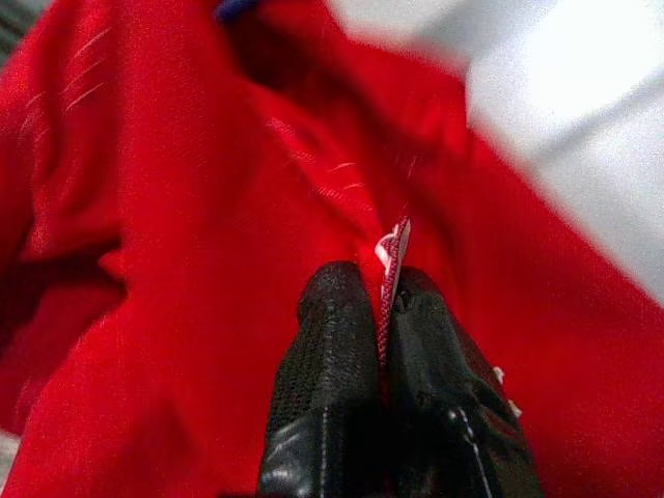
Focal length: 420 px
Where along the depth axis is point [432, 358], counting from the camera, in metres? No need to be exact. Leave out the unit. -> 0.06
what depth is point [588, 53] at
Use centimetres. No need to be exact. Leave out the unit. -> 16
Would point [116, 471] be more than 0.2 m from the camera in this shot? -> No.
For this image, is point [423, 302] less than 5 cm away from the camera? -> No.
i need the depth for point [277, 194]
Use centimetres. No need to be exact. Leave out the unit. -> 11
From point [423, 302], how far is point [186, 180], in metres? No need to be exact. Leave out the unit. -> 0.07
